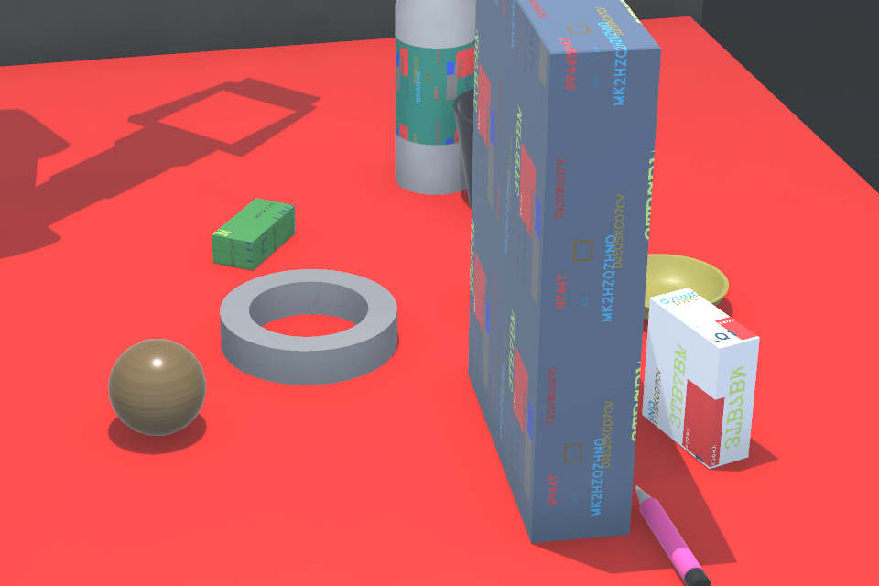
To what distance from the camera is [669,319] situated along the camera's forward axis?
116.4 cm

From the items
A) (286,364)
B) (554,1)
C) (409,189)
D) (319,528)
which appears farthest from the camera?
(409,189)

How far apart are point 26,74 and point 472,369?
0.64 meters

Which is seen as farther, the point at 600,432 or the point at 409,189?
the point at 409,189

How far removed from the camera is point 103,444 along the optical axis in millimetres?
1177

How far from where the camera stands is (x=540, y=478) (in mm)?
1073

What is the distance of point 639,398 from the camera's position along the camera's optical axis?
123.2cm

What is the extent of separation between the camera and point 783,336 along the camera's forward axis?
51.44 inches

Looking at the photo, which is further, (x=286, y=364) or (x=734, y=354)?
(x=286, y=364)

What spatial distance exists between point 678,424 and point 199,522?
286 mm

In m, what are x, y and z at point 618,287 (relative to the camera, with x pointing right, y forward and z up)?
(0.091, 1.028, 0.003)

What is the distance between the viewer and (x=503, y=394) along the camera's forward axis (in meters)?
1.14

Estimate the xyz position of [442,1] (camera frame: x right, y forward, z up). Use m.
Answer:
(0.002, 1.434, 0.207)

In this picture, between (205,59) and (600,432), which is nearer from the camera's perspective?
(600,432)

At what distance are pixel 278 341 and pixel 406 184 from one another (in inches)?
11.61

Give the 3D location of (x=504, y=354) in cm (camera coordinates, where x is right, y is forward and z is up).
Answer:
(3.7, 113.0, -3.5)

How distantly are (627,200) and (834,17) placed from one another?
10.426 feet

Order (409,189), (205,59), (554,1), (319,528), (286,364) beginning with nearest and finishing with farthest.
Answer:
(554,1) → (319,528) → (286,364) → (409,189) → (205,59)

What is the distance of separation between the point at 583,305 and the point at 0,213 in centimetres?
58.5

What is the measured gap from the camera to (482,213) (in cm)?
117.1

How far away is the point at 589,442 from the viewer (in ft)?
3.50

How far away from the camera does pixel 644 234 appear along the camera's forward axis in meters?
1.02

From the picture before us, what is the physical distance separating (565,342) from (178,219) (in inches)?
19.47
